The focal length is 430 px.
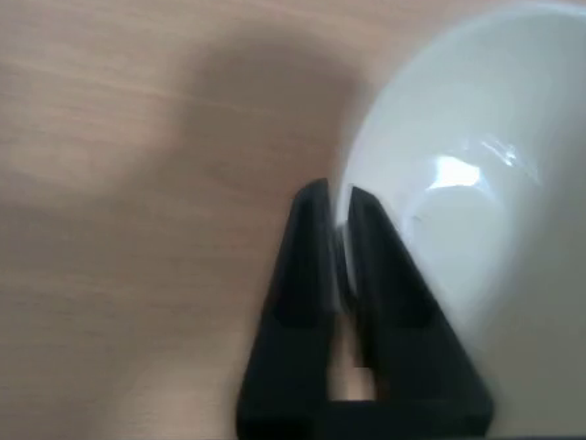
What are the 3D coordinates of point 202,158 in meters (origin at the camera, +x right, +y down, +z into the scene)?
(-0.034, -0.023, 0.163)

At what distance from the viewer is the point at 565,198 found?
0.162m

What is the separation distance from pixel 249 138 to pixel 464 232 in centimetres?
9.4

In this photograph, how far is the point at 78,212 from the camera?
5.39 inches

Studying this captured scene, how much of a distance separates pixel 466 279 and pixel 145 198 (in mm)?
125

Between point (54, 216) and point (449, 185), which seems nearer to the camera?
point (54, 216)

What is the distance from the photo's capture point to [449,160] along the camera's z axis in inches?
6.49

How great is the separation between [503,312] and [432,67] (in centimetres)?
9.9

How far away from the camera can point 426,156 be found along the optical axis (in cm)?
16.0

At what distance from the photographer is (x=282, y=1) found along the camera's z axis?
0.739 ft

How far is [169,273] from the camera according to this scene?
0.139 m

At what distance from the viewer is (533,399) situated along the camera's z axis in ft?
0.484

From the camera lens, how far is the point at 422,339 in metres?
0.072

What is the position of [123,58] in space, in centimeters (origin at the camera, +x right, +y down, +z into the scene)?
(-6.7, -6.4, 17.1)

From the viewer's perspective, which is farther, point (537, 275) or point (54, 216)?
point (537, 275)

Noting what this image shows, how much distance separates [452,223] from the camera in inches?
6.67

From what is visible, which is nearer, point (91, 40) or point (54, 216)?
point (54, 216)

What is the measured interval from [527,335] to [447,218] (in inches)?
2.10

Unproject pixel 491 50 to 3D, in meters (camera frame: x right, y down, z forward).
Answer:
(0.062, -0.052, 0.130)

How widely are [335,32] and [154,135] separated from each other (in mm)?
123

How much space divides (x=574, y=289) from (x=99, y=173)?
17.6 cm
